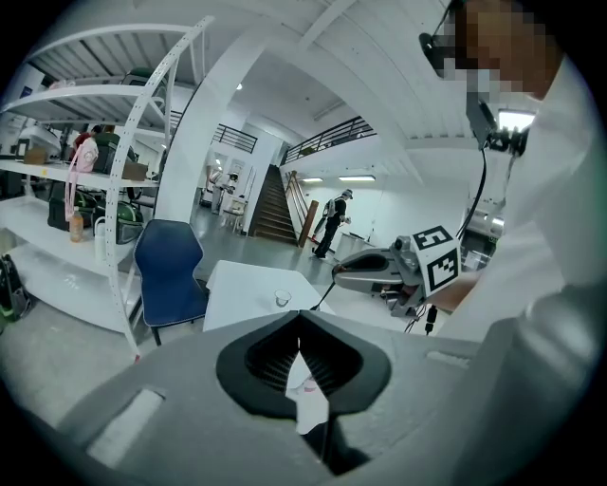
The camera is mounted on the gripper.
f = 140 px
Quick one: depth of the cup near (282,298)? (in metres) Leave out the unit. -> 0.60
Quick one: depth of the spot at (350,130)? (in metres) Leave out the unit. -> 2.83
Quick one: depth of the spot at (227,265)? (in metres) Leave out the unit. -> 0.85
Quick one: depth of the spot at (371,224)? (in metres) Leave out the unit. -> 3.34
